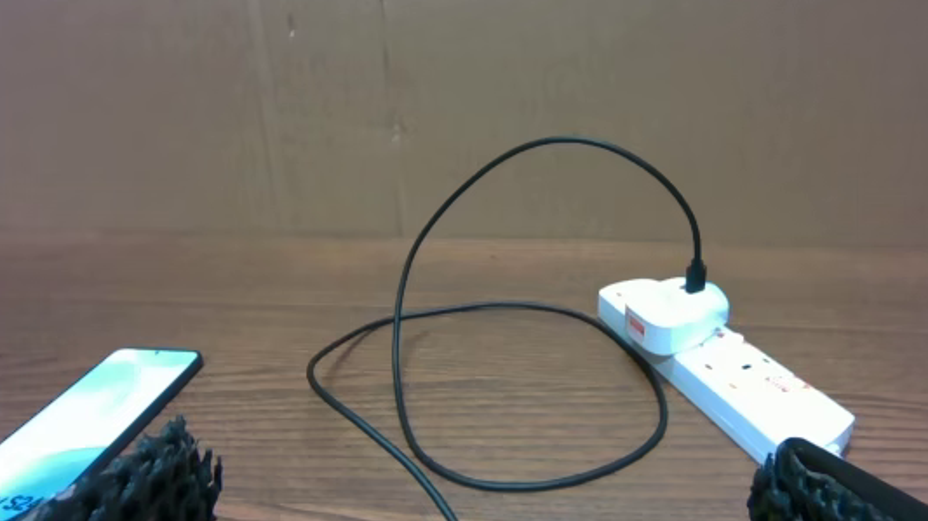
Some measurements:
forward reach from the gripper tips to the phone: 220 millimetres
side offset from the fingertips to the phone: 269 millimetres to the left
